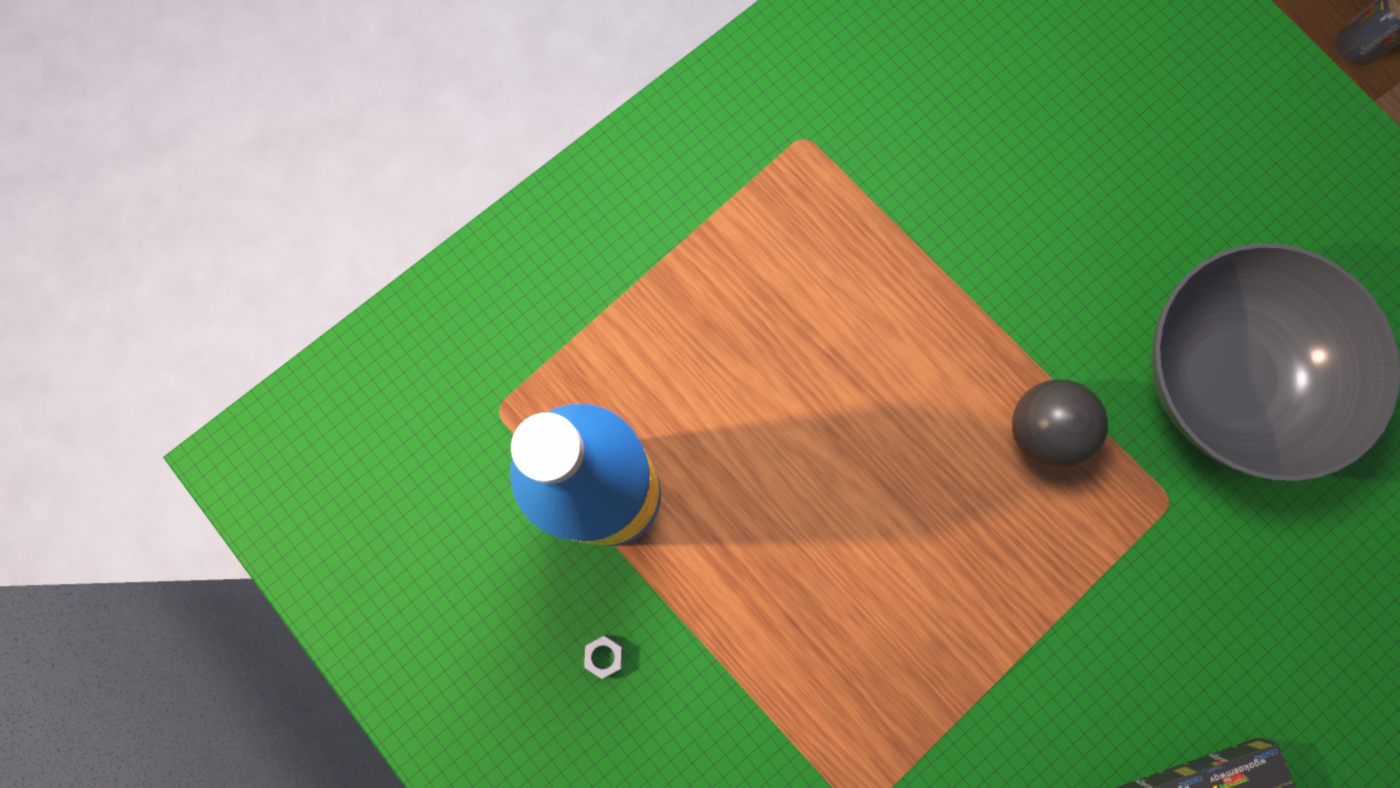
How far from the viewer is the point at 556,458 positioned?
43.3 cm

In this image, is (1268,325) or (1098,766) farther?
(1268,325)

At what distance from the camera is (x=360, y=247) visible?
1491 mm

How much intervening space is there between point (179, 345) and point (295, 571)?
0.907 meters

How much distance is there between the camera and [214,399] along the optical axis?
1.452 meters

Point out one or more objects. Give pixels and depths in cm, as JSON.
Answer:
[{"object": "nut", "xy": [594, 666], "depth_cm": 69.7}, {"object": "bottle", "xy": [584, 476], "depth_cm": 47.6}]

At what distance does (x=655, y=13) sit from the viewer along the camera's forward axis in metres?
1.554

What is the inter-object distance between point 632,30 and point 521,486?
1.198 m

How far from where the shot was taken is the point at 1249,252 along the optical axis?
0.701 metres

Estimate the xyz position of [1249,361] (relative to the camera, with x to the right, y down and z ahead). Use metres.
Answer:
(0.415, -0.025, 0.742)

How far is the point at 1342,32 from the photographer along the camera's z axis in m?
1.508

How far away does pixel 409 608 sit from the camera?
2.356 ft

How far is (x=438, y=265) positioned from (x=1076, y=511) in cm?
51.8

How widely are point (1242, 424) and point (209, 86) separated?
1.508 metres

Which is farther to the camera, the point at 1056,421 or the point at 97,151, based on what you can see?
the point at 97,151

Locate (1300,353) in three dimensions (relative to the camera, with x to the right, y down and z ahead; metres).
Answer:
(0.450, -0.030, 0.736)

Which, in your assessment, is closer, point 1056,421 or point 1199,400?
point 1056,421

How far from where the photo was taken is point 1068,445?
26.60 inches
